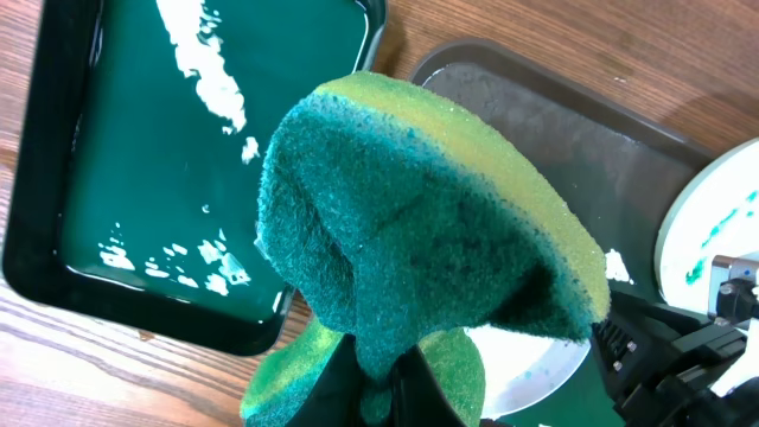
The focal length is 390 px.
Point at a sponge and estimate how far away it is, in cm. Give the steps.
Pixel: (425, 239)
Edge pixels: (303, 101), (499, 325)
Span in pixels = √((499 - 303)² + (325 - 101)²) = 298 px
Real span ≈ 5.4 cm
Depth = focal length × real span / span in pixels = 390 × 5.4 / 298 = 7.1 cm
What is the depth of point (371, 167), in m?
0.06
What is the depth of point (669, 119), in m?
0.30
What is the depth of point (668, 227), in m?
0.31
